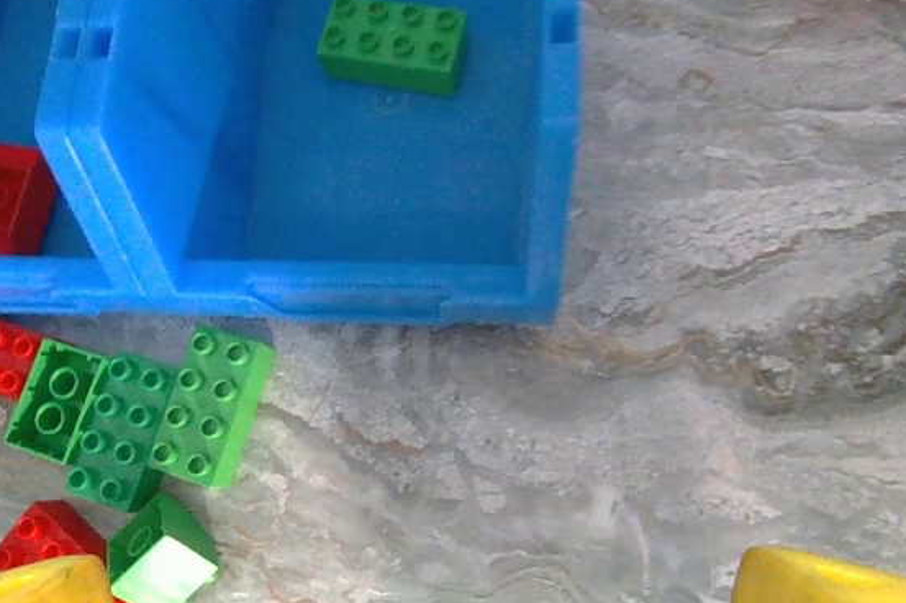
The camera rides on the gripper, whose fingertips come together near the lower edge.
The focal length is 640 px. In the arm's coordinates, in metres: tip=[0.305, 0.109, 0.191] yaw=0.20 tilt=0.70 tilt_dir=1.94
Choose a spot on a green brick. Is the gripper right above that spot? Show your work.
Green brick: pixel (375, 40)
Spot straight below the gripper: (482, 534)
Gap right in the image ≈ -0.037 m
Gap up in the image ≈ 0.212 m
Image right, in the arm's axes = (cos(yaw), sin(yaw)) = (cos(0.20), sin(0.20)) = (0.980, 0.199)
Image up, in the arm's axes = (-sin(yaw), cos(yaw)) = (-0.199, 0.980)
Move = gap right × image right + gap up × image up = -0.037 × (0.980, 0.199) + 0.212 × (-0.199, 0.980) = (-0.078, 0.200) m
New position = tip + move = (0.305, 0.109) + (-0.078, 0.200) = (0.227, 0.309) m
Distance to move = √((-0.078)² + 0.200²) = 0.215 m
Lined up (within 0.02 m)? 0.215 ≥ 0.02, so no
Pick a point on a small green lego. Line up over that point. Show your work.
Small green lego: pixel (125, 403)
Spot straight below the gripper: (482, 534)
Gap right in the image ≈ -0.148 m
Gap up in the image ≈ 0.055 m
Image right, in the arm's axes = (cos(yaw), sin(yaw)) = (cos(0.20), sin(0.20)) = (0.980, 0.199)
Image up, in the arm's axes = (-sin(yaw), cos(yaw)) = (-0.199, 0.980)
Move = gap right × image right + gap up × image up = -0.148 × (0.980, 0.199) + 0.055 × (-0.199, 0.980) = (-0.156, 0.024) m
New position = tip + move = (0.305, 0.109) + (-0.156, 0.024) = (0.149, 0.133) m
Distance to move = √((-0.156)² + 0.024²) = 0.158 m
Lined up before the move (within 0.02 m)? 0.158 ≥ 0.02, so no
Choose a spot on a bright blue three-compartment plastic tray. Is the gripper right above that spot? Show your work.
Bright blue three-compartment plastic tray: pixel (238, 182)
Spot straight below the gripper: (482, 534)
Gap right in the image ≈ -0.102 m
Gap up in the image ≈ 0.153 m
Image right, in the arm's axes = (cos(yaw), sin(yaw)) = (cos(0.20), sin(0.20)) = (0.980, 0.199)
Image up, in the arm's axes = (-sin(yaw), cos(yaw)) = (-0.199, 0.980)
Move = gap right × image right + gap up × image up = -0.102 × (0.980, 0.199) + 0.153 × (-0.199, 0.980) = (-0.130, 0.130) m
New position = tip + move = (0.305, 0.109) + (-0.130, 0.130) = (0.175, 0.239) m
Distance to move = √((-0.130)² + 0.130²) = 0.184 m
Lined up (within 0.02 m)? 0.184 ≥ 0.02, so no
